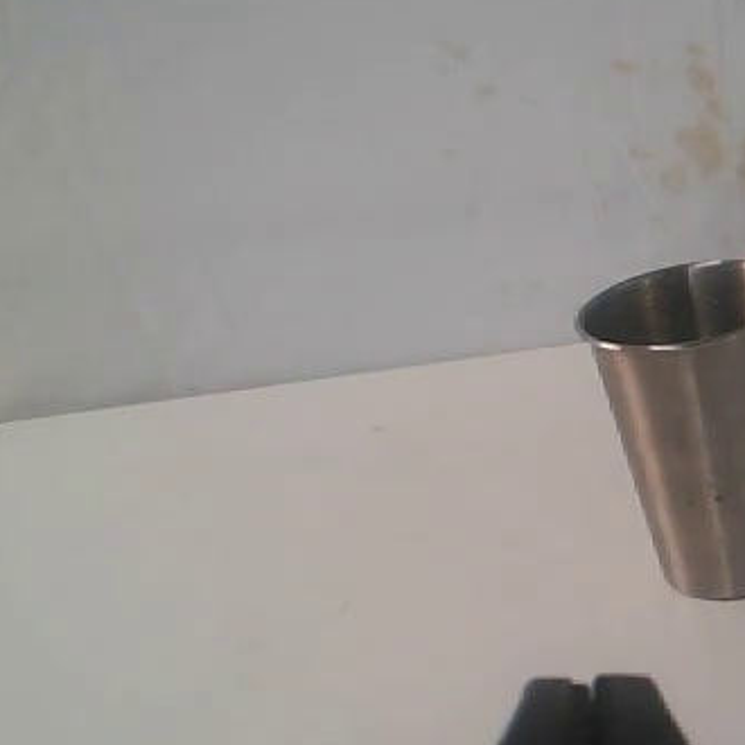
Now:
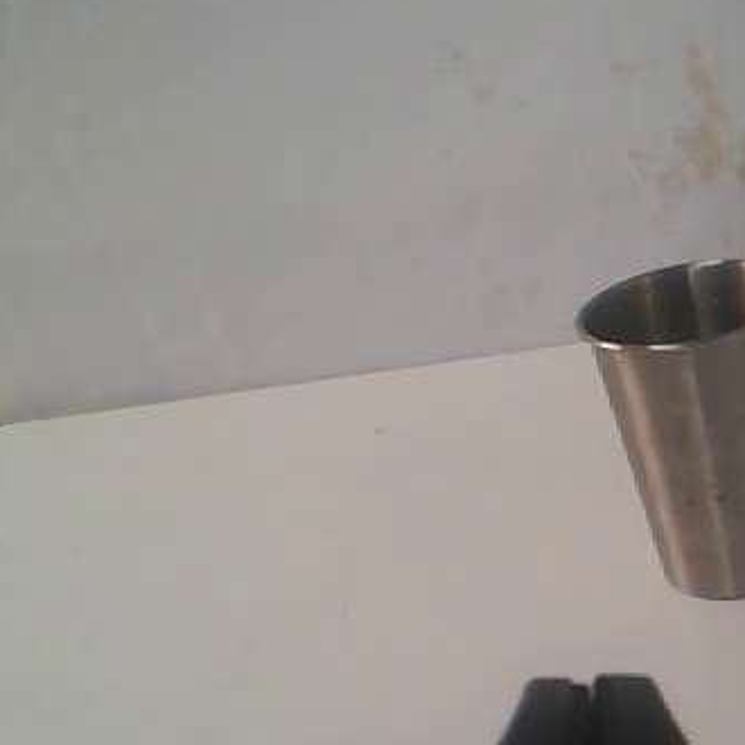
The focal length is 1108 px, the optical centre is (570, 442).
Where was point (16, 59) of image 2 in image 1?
[15, 56]
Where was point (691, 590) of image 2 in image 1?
[690, 591]
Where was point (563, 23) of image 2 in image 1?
[563, 22]
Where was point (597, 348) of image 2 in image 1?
[596, 348]
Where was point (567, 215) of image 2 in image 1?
[567, 215]
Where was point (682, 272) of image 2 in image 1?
[682, 272]
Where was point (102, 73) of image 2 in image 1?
[101, 70]
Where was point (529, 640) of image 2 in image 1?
[527, 640]
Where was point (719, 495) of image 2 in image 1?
[718, 496]
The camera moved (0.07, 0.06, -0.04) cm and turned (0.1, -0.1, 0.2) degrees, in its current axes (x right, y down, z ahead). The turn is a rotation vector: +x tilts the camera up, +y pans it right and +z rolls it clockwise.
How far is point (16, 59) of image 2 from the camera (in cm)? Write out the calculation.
In image 1: (15, 56)
Lens distortion: too large to triangulate
Depth by eye ≈ 66.3 cm
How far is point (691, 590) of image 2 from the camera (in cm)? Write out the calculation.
In image 1: (690, 591)
Lens distortion: small
Without the rotation = (690, 591) rotated by (-0.1, 0.1, -0.2) degrees = (693, 593)
Disparity in y = 593 − 590 = 3 px, too small to triangulate
Depth by eye ≈ 46.9 cm
